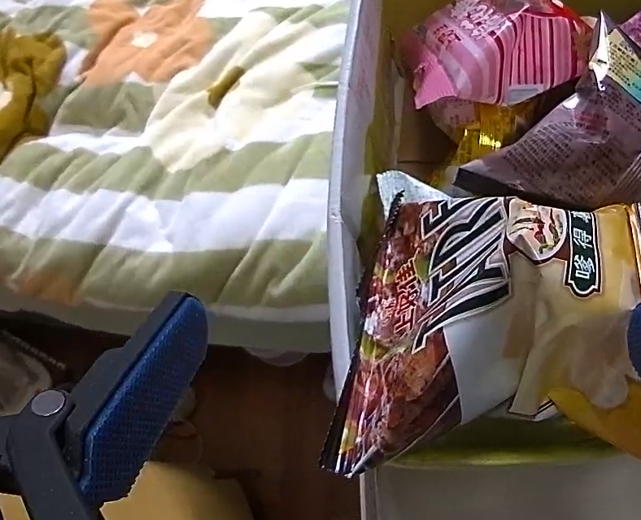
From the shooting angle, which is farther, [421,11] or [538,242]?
[421,11]

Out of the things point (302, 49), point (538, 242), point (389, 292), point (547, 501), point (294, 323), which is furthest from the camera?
point (302, 49)

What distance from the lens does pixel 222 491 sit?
31.31 inches

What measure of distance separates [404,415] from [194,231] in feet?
1.416

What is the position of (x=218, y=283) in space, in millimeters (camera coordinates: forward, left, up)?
(533, 110, -27)

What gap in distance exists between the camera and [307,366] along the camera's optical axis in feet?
3.303

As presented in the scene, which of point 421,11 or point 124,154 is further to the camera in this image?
point 124,154

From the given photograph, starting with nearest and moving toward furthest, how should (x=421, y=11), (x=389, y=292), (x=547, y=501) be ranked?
(x=389, y=292), (x=547, y=501), (x=421, y=11)

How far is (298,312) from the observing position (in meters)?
0.517

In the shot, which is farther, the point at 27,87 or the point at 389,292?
the point at 27,87

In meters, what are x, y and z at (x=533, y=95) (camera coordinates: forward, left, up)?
(0.220, -0.104, 0.079)

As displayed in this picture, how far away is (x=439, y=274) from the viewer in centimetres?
16.5

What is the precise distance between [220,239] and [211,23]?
37.6 centimetres

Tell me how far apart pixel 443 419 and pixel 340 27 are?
60.7 cm

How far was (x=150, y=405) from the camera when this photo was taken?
0.091 m

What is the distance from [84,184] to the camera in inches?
23.39

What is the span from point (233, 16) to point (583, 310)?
705 millimetres

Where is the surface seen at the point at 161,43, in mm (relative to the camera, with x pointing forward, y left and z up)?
(688, 255, 313)

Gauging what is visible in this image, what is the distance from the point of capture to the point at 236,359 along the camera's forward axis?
104.2 centimetres

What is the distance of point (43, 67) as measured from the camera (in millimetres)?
636

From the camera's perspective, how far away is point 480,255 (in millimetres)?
157

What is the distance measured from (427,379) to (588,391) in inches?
2.12

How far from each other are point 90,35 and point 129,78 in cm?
11.8
